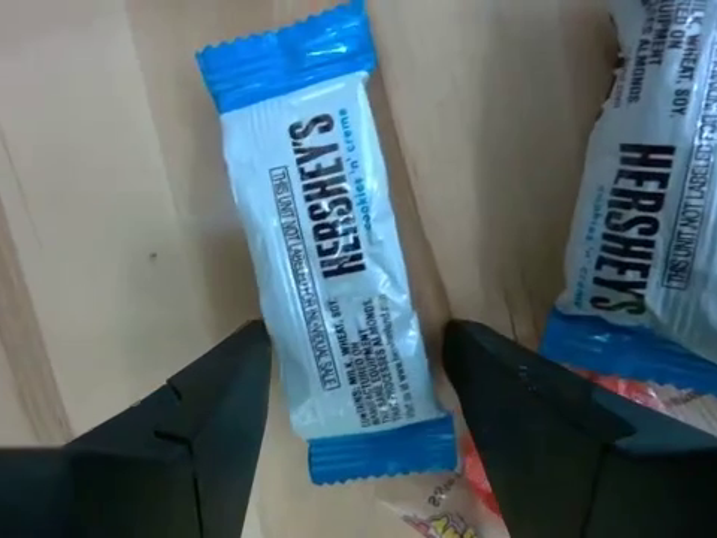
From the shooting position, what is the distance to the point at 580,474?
65mm

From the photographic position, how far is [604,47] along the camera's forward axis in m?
0.096

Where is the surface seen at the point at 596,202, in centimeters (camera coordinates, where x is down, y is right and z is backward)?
(-1.2, 4.2, -8.8)

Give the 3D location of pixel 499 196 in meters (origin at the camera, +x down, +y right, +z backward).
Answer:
(-0.015, 0.029, -0.102)

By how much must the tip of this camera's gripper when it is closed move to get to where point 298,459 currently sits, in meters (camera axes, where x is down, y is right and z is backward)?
(0.028, -0.019, -0.008)

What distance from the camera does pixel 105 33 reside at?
0.103 meters

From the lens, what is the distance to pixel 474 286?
10.6 centimetres

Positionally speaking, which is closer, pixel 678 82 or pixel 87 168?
pixel 678 82

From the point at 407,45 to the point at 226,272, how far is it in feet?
0.204

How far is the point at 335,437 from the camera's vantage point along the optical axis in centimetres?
9.9

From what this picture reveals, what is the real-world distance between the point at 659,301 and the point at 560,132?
37mm

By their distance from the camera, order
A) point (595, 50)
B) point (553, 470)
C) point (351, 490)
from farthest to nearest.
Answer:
point (351, 490), point (595, 50), point (553, 470)

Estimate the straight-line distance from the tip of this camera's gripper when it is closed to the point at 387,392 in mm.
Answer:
15

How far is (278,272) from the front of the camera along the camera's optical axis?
0.094m

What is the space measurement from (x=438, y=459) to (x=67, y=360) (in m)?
0.092

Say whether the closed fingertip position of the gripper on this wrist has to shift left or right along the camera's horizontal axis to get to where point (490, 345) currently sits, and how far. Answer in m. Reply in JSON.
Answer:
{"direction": "right", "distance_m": 0.020}

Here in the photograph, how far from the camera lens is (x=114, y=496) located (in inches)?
1.63

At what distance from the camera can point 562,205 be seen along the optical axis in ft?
0.332

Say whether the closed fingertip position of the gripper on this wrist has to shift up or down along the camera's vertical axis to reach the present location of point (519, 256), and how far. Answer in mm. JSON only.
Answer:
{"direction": "up", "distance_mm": 20}

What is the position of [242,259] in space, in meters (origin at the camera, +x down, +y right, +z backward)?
(-0.002, -0.026, -0.110)

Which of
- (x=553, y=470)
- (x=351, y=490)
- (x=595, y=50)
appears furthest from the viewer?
(x=351, y=490)

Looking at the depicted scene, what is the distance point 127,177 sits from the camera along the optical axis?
10.8cm

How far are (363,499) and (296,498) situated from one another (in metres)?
0.017

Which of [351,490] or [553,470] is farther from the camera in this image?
[351,490]

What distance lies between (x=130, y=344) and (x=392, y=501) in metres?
0.074

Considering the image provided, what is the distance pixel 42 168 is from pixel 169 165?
1.26 inches
